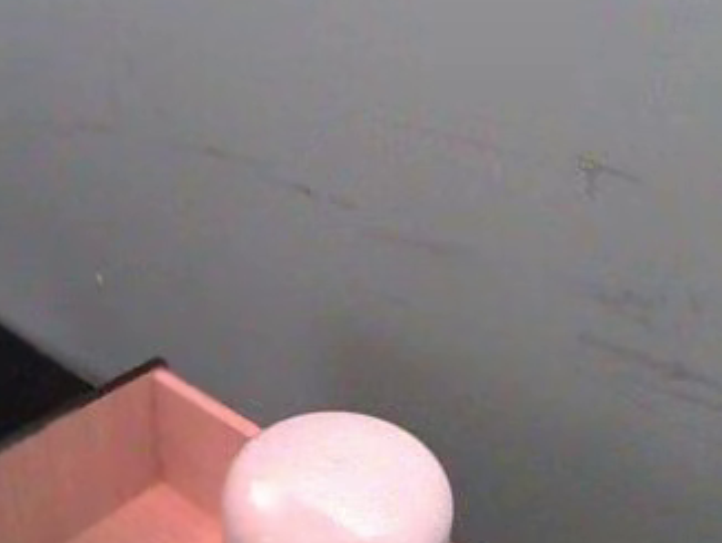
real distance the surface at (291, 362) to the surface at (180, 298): 7.7 centimeters.
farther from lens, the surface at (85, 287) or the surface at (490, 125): The surface at (85, 287).
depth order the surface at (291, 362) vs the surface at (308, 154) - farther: The surface at (291, 362).
